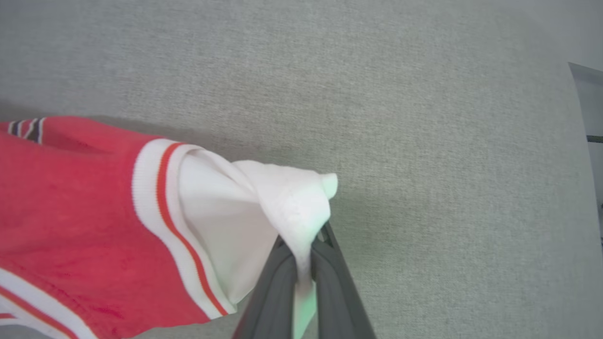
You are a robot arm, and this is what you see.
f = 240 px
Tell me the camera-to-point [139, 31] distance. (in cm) 17.7 cm
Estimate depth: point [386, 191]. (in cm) 17.4 cm
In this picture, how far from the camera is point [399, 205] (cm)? 17.3 cm
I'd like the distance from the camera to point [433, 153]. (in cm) 18.7 cm
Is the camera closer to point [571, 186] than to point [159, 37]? no
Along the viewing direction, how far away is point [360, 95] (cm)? 18.8 cm
